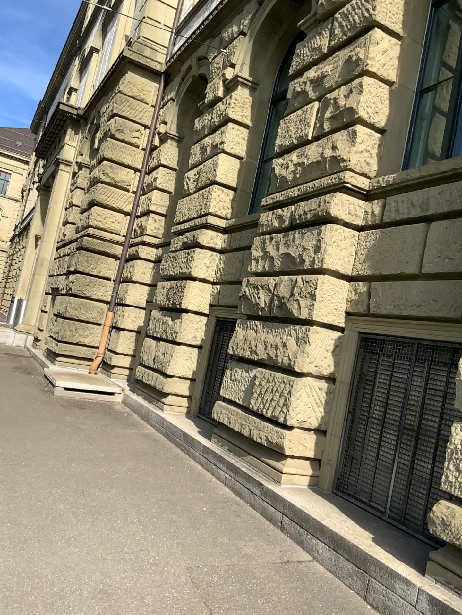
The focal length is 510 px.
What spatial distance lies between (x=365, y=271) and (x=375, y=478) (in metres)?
1.90

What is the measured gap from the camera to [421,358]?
14.2 feet

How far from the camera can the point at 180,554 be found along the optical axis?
11.4 feet

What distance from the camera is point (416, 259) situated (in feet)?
14.4

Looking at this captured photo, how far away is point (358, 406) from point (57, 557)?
299 cm

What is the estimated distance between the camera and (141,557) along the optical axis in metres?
3.34

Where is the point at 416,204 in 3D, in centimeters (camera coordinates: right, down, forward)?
(163, -85, 450)

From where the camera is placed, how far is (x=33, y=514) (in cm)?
365

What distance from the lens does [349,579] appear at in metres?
3.51

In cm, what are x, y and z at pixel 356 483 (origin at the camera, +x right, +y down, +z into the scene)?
(117, 170, 477)

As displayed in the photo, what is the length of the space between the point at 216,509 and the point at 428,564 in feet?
5.71

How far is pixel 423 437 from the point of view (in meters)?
4.19

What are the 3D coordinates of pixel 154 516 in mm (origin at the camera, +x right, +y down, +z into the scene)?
(-585, 1660, 3943)

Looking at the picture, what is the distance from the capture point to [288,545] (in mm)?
3918

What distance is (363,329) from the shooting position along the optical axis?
4.89 meters

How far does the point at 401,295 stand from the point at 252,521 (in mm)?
2282
